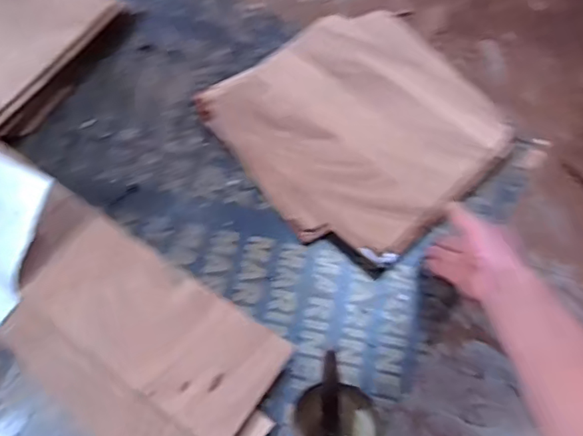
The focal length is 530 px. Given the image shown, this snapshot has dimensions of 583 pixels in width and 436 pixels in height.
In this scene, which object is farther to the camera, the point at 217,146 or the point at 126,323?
the point at 217,146

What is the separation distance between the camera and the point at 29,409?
0.573 metres

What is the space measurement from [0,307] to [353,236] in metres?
0.443

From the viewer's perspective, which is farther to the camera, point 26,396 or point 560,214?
point 560,214

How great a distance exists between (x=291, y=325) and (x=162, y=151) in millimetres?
316

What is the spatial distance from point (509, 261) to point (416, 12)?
1.820 metres

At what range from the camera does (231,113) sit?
74.9 centimetres

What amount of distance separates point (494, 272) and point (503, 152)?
280 mm

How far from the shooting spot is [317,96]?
769mm

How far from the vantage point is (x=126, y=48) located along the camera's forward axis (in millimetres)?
835

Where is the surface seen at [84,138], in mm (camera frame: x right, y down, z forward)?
(-305, -115, 774)

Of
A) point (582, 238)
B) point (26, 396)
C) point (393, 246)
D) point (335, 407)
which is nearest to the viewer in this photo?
point (335, 407)

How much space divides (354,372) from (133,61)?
22.53 inches

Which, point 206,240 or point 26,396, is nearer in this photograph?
point 26,396

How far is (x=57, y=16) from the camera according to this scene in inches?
33.26

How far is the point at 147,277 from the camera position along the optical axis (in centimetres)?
63.0

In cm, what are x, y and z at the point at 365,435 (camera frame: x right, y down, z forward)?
(7.4, 21.8, 52.1)

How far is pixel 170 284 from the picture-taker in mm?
624

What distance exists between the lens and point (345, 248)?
687 mm

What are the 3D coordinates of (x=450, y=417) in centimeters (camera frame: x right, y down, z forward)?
(39.8, 50.1, 132.1)

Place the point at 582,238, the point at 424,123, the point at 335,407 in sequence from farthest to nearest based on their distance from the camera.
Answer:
the point at 582,238, the point at 424,123, the point at 335,407

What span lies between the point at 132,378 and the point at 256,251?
0.735 feet

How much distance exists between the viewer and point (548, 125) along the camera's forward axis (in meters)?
1.921
